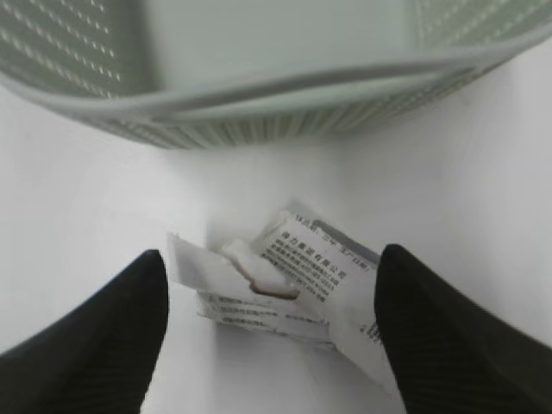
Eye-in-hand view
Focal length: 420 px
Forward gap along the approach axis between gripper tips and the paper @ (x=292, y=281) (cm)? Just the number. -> 3.0
